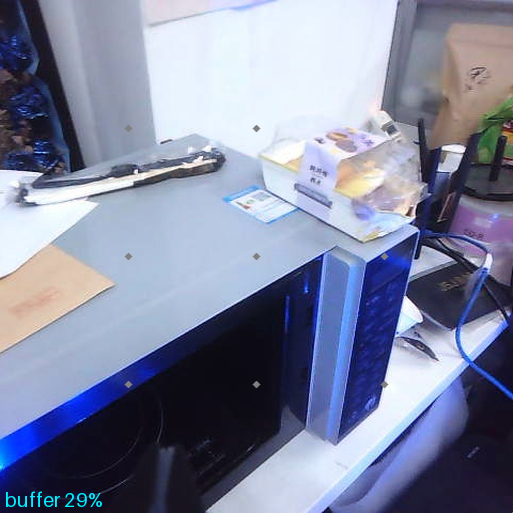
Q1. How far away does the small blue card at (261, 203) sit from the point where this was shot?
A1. approx. 46.3 cm

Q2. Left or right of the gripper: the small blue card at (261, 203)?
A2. right

